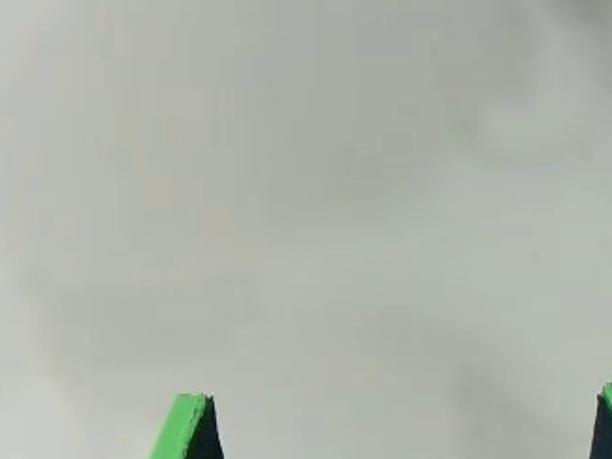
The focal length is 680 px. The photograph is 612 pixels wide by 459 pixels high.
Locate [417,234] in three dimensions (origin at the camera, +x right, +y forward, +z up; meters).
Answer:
(0.042, 0.254, -0.002)

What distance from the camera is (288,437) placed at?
0.988ft

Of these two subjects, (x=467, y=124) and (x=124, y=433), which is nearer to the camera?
(x=467, y=124)

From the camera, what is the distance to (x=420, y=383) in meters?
0.28

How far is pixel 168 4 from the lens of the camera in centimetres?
23.8

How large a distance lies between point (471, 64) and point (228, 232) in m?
0.11

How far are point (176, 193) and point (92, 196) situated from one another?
0.04 meters

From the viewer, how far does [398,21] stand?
22.6 cm

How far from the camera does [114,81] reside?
0.828 feet

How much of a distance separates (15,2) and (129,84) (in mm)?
62

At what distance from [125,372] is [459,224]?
6.54 inches

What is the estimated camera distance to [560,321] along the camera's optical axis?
0.845 feet

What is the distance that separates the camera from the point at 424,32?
226 millimetres

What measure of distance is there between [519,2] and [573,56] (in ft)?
0.09

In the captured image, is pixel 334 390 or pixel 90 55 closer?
pixel 90 55

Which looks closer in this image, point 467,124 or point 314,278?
point 467,124

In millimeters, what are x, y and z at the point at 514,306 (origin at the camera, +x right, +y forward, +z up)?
(82, 258, -31)

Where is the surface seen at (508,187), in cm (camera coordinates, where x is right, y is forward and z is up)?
(7.4, 24.1, 1.5)

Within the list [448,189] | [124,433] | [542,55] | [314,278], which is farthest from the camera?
[124,433]

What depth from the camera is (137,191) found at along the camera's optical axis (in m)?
0.27

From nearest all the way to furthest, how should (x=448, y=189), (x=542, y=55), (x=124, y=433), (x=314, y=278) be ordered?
1. (x=542, y=55)
2. (x=448, y=189)
3. (x=314, y=278)
4. (x=124, y=433)

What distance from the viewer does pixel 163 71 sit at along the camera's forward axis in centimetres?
24.8

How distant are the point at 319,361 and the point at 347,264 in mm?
47
